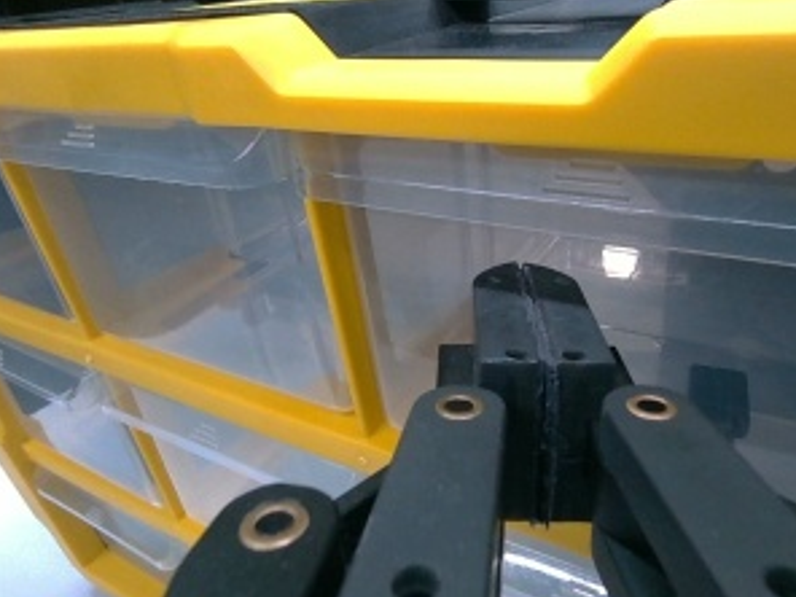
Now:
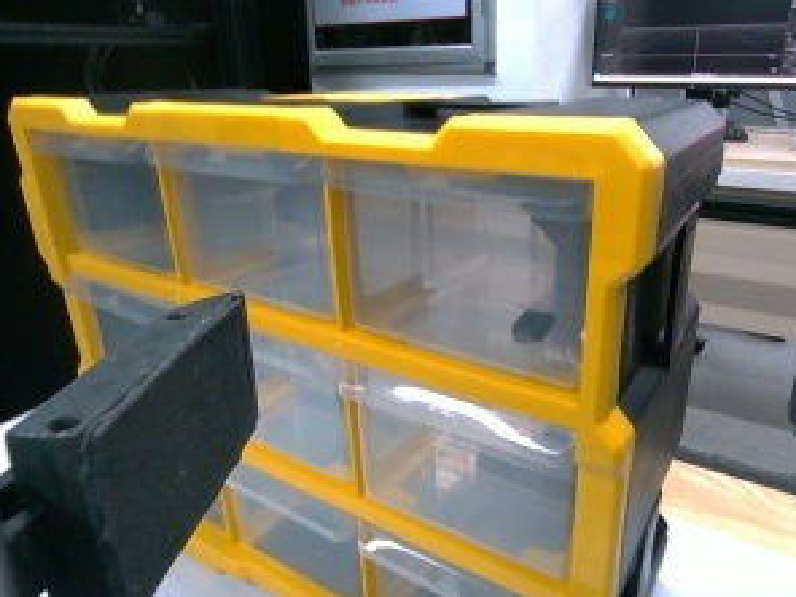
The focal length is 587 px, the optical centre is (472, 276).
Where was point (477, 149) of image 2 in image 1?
[745, 94]
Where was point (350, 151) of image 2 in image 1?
[359, 117]
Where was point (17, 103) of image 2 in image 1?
out of view
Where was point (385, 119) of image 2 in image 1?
[403, 31]
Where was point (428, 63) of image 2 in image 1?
out of view
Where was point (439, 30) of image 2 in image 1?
out of view
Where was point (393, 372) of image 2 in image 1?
hidden
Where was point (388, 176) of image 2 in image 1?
[455, 171]
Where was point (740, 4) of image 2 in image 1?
out of view
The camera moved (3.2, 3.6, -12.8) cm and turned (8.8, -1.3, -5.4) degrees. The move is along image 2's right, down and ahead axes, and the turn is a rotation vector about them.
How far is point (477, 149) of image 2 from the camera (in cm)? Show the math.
Same point in image 1: (745, 94)
Lens distortion: small
Without the rotation = (745, 94) rotated by (-8.8, 1.3, 5.4) degrees = (764, 214)
Disparity in x = 764 - 477 = 287 px
Pixels from centre = 764 - 472 = 292 px
Depth = (focal length * move right - pixels from centre * move ahead) / disparity = (587 * 3.2 - 292 * (-12.8)) / 287 = (1878.4 - (-3737.6)) / 287 = 5616 / 287 = 19.6 cm
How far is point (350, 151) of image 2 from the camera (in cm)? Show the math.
Same point in image 1: (359, 117)
Lens distortion: small
Without the rotation = (359, 117) rotated by (-8.8, 1.3, 5.4) degrees = (387, 202)
Disparity in y = 202 - 151 = 51 px
Pixels from centre = 202 - 276 = -74 px
Depth = (focal length * move down - pixels from centre * move ahead) / disparity = (587 * 3.6 - (-74) * (-12.8)) / 51 = (2113.2 - 947.2) / 51 = 1166 / 51 = 22.9 cm
